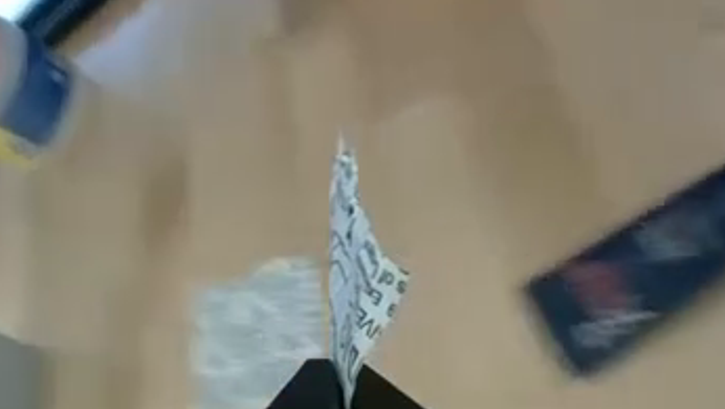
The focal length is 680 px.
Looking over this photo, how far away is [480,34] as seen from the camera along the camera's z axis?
14.53 inches

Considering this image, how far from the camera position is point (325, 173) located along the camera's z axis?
1.276 ft

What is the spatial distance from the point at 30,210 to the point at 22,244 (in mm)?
32

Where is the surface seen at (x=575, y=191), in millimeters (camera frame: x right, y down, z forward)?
(89, -4, 304)

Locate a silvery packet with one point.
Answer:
(361, 286)

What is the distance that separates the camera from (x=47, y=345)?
473 millimetres

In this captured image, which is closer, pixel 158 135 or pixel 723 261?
pixel 723 261

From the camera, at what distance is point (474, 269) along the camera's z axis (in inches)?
12.36

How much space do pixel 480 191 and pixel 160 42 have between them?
1.100 feet

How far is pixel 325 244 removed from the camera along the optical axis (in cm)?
36.7

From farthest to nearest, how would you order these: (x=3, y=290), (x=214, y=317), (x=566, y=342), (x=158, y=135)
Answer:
(x=3, y=290) → (x=158, y=135) → (x=214, y=317) → (x=566, y=342)

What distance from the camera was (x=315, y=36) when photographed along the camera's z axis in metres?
0.442

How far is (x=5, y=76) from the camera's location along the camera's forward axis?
510 mm

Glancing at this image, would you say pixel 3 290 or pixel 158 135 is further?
pixel 3 290

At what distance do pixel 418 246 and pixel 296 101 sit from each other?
142mm

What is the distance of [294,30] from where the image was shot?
457mm

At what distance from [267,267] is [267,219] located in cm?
3.2

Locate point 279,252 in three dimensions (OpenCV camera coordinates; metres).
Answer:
(-0.048, 0.028, 0.383)
